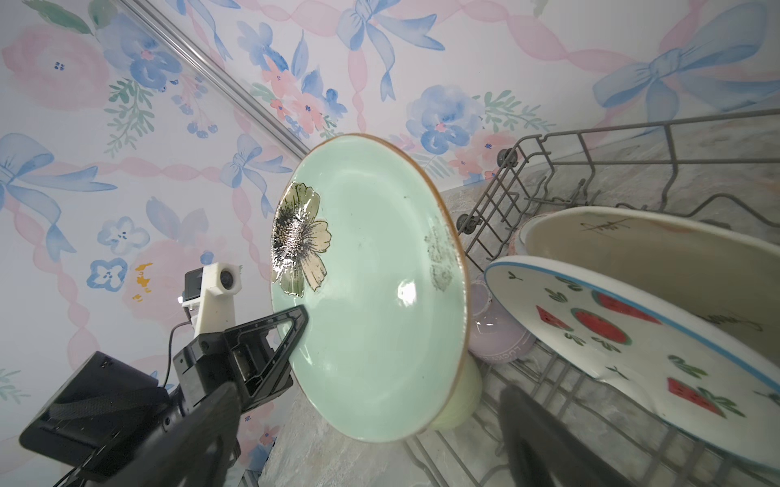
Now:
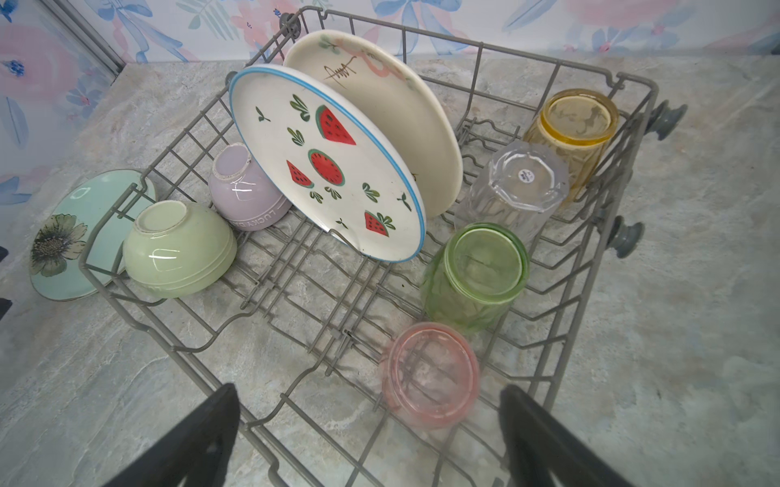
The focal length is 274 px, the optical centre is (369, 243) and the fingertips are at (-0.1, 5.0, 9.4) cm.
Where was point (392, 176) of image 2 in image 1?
[734, 368]
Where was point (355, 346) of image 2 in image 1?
out of view
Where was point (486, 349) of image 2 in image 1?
out of view
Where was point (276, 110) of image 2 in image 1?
[533, 277]
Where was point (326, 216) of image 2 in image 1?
[590, 359]
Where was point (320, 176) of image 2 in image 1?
[587, 328]
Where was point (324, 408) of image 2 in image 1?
out of view
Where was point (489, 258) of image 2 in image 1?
out of view
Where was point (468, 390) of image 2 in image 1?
out of view
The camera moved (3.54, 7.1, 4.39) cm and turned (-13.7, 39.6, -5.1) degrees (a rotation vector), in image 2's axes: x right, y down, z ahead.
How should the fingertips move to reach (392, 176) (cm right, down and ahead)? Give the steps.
Match in image 1: (734, 368)
Lens distortion: small, but non-square pixels can throw off triangulation
Depth ≈ 19.9 cm
Right of the camera ≈ 1.7 cm
Down from the camera ≈ -4.6 cm
From the fingertips = (right, down, depth) - fingertips = (1.7, -4.6, 19.9) - (-0.1, 5.0, 9.4) = (1.8, -9.6, 10.5) cm
Between the fingers? no
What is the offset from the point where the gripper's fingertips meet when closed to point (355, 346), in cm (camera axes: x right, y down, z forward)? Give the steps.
Match in image 1: out of view, so can't triangulate
Depth ≈ 28.8 cm
Right of the camera ≈ -1.4 cm
Down from the camera ≈ 10.1 cm
From the fingertips = (right, down, depth) - fingertips = (-1.4, 10.1, 28.8) - (-0.1, 5.0, 9.4) = (-1.3, 5.1, 19.4) cm
Between the fingers? no
